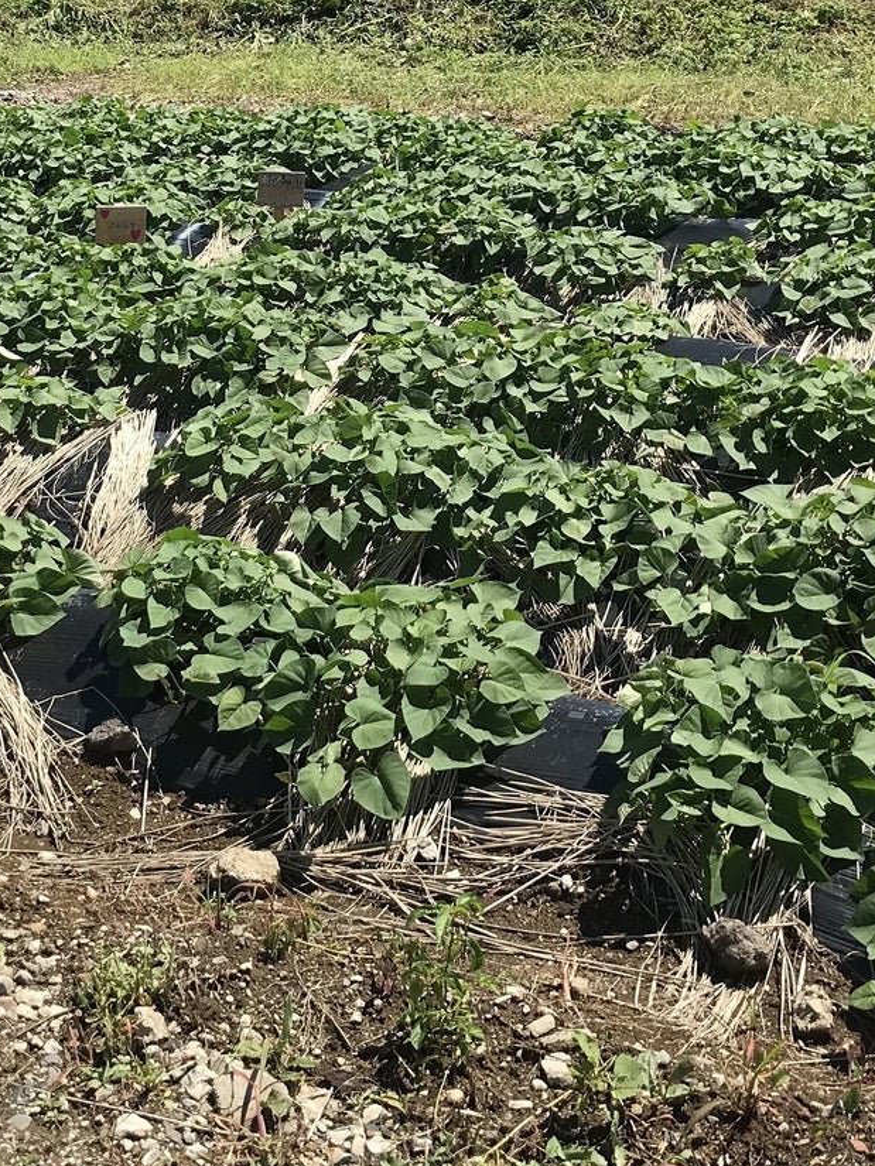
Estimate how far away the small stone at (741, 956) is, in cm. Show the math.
Edges: (699, 951), (775, 951)
Actual size ≈ 13.8 cm
Apparent size = 775 - 699 = 76 px
Focal length ≈ 1780 px
Depth = focal length * actual size / apparent size = 1780 * 13.8 / 76 = 323.2 cm
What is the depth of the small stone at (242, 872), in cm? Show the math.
Edges: (204, 869), (280, 869)
Actual size ≈ 15.3 cm
Apparent size = 280 - 204 = 76 px
Depth = focal length * actual size / apparent size = 1780 * 15.3 / 76 = 358.3 cm
